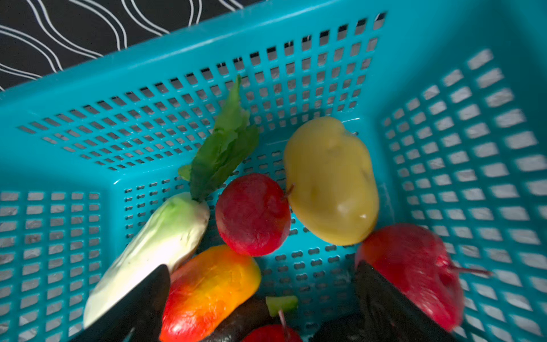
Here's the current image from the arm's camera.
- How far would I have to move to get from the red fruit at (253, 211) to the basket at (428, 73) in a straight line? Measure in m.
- About 0.143 m
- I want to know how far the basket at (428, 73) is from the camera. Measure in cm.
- About 12.5 cm
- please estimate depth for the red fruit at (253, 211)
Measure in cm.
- About 12.9 cm
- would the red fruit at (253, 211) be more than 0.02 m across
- Yep
